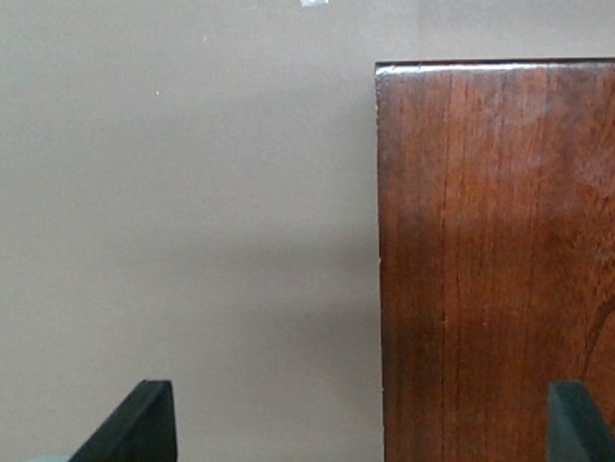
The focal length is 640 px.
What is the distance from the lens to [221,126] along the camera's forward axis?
0.576m

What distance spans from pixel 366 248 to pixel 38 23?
0.352 m

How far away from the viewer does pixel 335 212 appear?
57.9 centimetres

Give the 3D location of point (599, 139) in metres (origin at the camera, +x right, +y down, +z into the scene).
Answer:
(0.163, -0.051, 0.340)

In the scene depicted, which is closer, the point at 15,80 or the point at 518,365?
the point at 518,365

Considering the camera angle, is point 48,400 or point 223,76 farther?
point 48,400

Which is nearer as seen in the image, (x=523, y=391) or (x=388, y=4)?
(x=523, y=391)

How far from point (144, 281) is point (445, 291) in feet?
1.108

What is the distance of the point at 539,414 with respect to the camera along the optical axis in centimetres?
37.8

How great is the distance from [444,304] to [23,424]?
0.480 meters

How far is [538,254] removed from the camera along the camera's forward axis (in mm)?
358

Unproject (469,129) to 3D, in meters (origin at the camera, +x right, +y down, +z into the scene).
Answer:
(0.091, -0.057, 0.348)

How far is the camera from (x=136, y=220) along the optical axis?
60.5 centimetres

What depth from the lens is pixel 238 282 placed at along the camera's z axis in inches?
23.80

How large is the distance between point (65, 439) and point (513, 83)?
1.806 feet

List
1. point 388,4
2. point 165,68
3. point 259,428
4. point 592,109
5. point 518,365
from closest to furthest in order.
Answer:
1. point 592,109
2. point 518,365
3. point 388,4
4. point 165,68
5. point 259,428

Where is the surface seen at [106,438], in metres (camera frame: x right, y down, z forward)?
(-0.039, 0.041, 0.134)

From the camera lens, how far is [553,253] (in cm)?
35.6

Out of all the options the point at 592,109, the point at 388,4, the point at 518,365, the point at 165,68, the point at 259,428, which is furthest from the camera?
the point at 259,428

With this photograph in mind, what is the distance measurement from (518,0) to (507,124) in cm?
23.2

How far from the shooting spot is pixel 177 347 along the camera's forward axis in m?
0.626

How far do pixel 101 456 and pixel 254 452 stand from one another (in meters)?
0.539

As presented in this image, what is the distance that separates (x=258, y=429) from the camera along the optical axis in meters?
0.634
